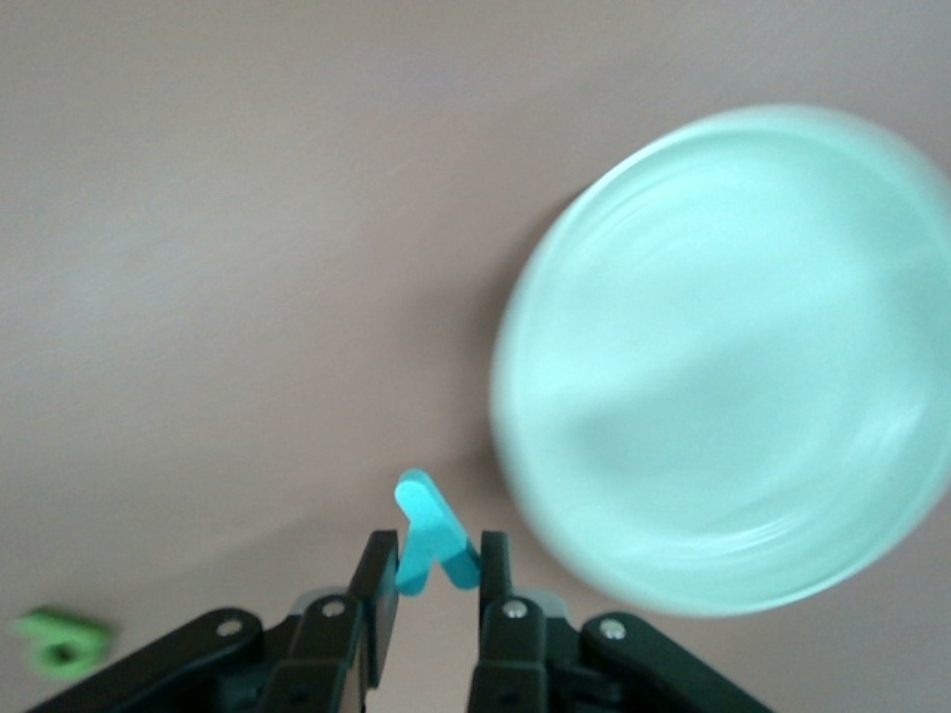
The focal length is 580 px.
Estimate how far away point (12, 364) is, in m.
0.222
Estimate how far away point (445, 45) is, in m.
0.216
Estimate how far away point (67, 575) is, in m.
0.237
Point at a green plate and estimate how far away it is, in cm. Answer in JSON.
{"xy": [721, 375], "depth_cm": 24.2}
